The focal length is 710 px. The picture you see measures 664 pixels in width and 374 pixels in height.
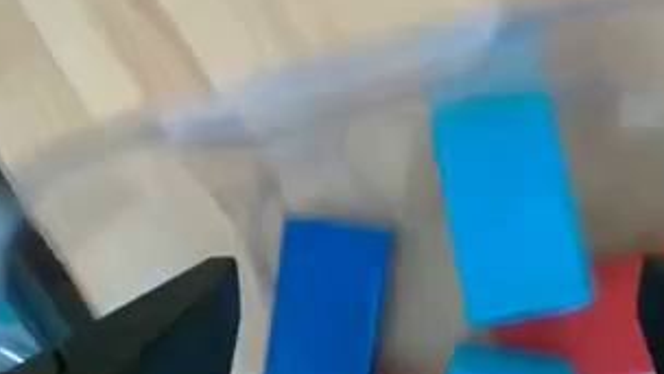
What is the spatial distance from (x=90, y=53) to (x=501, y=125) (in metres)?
0.158

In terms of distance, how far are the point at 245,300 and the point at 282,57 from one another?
0.283 ft

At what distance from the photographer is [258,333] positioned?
0.256m

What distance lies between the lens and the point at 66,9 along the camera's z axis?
0.265 meters

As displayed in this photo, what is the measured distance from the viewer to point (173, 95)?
25.5 centimetres

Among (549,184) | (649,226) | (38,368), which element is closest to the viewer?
(38,368)

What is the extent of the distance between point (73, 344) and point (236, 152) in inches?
6.87

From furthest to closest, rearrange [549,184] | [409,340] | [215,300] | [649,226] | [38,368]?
[409,340]
[649,226]
[549,184]
[215,300]
[38,368]

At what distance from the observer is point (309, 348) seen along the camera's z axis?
9.05 inches

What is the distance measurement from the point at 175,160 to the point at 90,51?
5.2 cm

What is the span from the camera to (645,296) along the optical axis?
104 mm

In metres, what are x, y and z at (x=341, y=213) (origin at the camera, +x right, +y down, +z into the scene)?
(0.004, 0.009, 0.241)

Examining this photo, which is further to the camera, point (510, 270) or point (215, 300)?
point (510, 270)

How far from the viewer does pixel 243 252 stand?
254mm

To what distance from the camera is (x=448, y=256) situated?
231 millimetres

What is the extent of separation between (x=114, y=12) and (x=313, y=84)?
80 millimetres

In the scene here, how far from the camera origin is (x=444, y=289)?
23.3 centimetres

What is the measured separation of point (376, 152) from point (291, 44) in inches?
1.81

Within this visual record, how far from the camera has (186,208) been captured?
259mm

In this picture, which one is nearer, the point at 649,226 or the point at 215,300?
the point at 215,300

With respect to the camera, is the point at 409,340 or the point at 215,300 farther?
the point at 409,340

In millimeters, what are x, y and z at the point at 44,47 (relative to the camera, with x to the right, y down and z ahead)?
(-106, -52, 270)

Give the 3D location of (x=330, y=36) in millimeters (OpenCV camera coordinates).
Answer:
(0, -50, 234)
